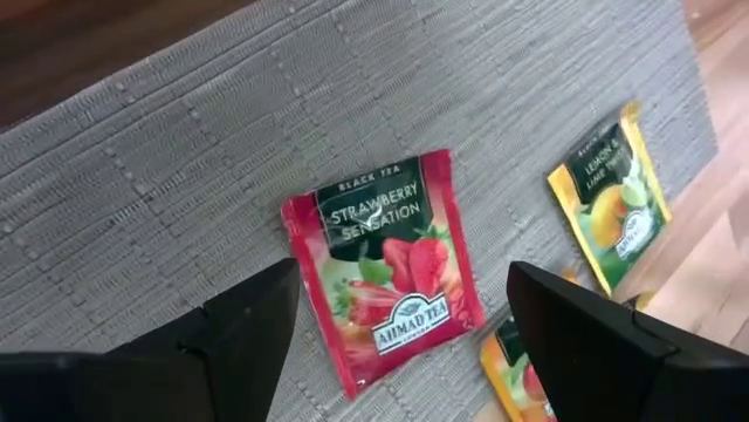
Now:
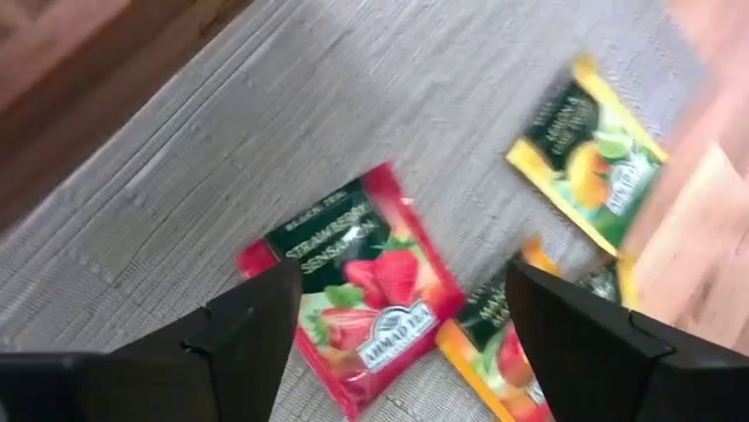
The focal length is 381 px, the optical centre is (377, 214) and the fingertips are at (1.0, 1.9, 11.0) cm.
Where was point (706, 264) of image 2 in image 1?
[692, 319]
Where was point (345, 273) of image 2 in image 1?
[381, 249]
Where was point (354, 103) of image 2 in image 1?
[430, 82]
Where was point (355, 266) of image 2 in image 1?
[392, 244]
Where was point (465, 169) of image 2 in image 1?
[509, 178]
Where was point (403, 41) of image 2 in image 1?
[490, 37]
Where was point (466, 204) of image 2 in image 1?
[501, 212]
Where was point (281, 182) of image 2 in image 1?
[344, 139]
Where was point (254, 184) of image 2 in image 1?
[318, 133]
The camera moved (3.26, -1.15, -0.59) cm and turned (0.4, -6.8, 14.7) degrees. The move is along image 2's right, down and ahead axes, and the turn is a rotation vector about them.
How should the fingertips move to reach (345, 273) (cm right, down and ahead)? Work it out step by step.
In image 1: (381, 249)
Lens distortion: small
Corrected for the turn = (381, 249) rotated by (-0.4, 6.8, -14.7) degrees = (435, 244)
Disparity in x = 435 - 345 = 90 px
Pixels from centre = 435 - 377 = 58 px
Depth = (focal length · move right - pixels from centre · move ahead) / disparity = (381 · 3.26 - 58 · (-0.59)) / 90 = (1242.06 - (-34.22)) / 90 = 1276.28 / 90 = 14.2 cm
Right of the camera = (x - centre x) · depth / focal length = (345 - 377) · 14.2 / 381 = -1.2 cm
Down from the camera = (y - centre y) · depth / focal length = (273 - 214) · 14.2 / 381 = 2.2 cm
Offset = (right, down, depth) - fingertips = (-1.2, 2.2, 14.2) - (1.0, 1.9, 11.0) = (-2.2, 0.3, 3.2) cm
Between the fingers? no
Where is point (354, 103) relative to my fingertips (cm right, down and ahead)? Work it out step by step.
In image 1: (430, 82)
Lens distortion: small
Corrected for the turn = (430, 82) rotated by (-0.4, 6.8, -14.7) degrees = (440, 67)
Disparity in x = 440 - 354 = 86 px
Pixels from centre = 440 - 377 = 63 px
Depth = (focal length · move right - pixels from centre · move ahead) / disparity = (381 · 3.26 - 63 · (-0.59)) / 86 = (1242.06 - (-37.17)) / 86 = 1279.23 / 86 = 14.9 cm
Right of the camera = (x - centre x) · depth / focal length = (354 - 377) · 14.9 / 381 = -0.9 cm
Down from the camera = (y - centre y) · depth / focal length = (103 - 214) · 14.9 / 381 = -4.3 cm
Offset = (right, down, depth) - fingertips = (-0.9, -4.3, 14.9) - (1.0, 1.9, 11.0) = (-1.9, -6.2, 3.9) cm
Between the fingers? no
